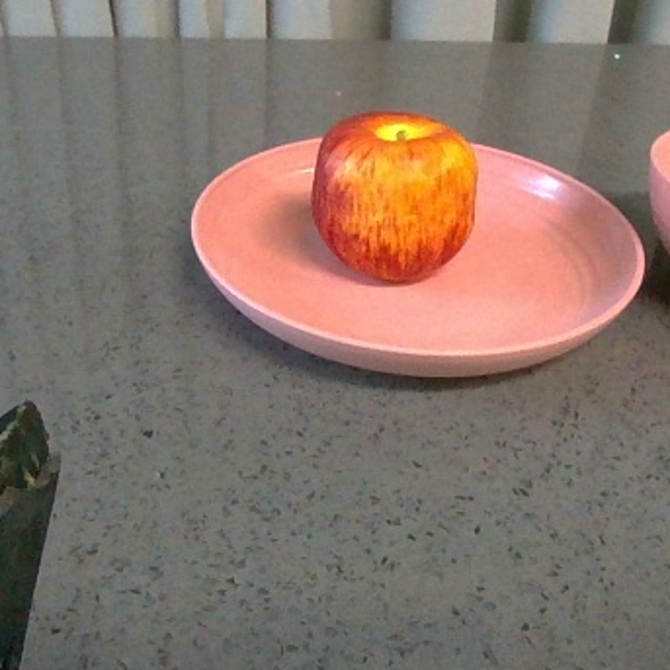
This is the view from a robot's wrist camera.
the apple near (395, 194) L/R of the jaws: right
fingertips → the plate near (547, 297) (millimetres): 248
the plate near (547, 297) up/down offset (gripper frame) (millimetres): down: 112
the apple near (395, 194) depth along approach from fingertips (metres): 0.198
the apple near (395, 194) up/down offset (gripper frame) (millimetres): down: 65
